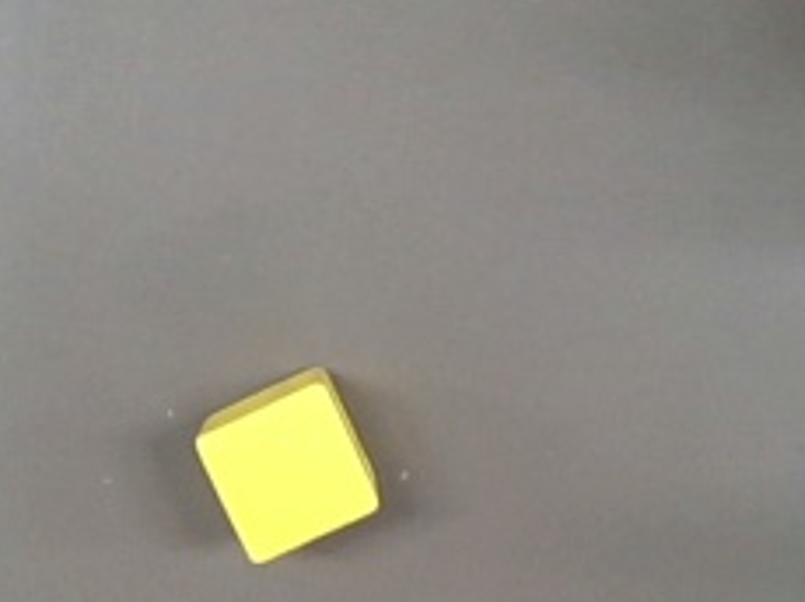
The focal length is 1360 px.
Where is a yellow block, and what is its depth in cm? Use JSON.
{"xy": [281, 453], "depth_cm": 46.8}
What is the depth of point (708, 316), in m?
0.502
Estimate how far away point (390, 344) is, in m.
0.506
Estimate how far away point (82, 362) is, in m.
0.510
